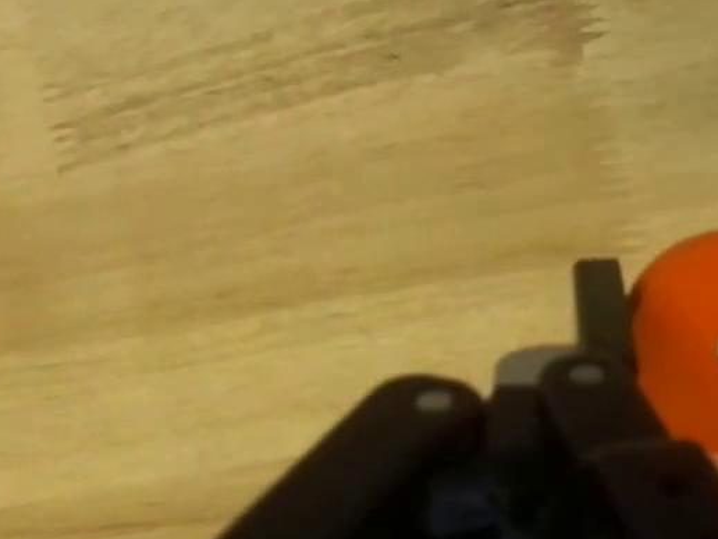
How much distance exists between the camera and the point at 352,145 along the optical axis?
24.0 centimetres

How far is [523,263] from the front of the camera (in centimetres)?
23.2

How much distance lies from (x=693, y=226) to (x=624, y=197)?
17 mm

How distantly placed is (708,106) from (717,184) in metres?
0.017

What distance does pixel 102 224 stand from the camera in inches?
10.35

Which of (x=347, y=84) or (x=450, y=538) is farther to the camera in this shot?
(x=347, y=84)

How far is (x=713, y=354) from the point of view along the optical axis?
6.18 inches

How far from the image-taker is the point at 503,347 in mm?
236

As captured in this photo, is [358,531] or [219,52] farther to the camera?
[219,52]

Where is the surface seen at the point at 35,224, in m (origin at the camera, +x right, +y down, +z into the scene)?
(-0.077, -0.011, 0.268)

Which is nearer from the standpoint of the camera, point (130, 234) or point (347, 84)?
point (347, 84)

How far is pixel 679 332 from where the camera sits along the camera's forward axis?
6.23 inches

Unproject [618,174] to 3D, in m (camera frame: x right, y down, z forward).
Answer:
(0.058, -0.021, 0.222)

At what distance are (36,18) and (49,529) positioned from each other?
127 millimetres

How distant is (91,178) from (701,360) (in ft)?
0.530

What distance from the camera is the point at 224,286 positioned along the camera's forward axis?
255 millimetres

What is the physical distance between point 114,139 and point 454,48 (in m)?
0.086

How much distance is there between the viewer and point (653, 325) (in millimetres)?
159

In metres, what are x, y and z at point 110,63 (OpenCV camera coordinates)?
(-0.058, -0.049, 0.256)

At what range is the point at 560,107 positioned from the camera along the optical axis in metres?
0.224

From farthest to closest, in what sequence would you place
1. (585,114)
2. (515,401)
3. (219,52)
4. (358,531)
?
(219,52) → (585,114) → (515,401) → (358,531)

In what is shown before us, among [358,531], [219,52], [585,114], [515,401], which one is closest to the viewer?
[358,531]

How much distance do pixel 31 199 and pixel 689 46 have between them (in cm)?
16.3
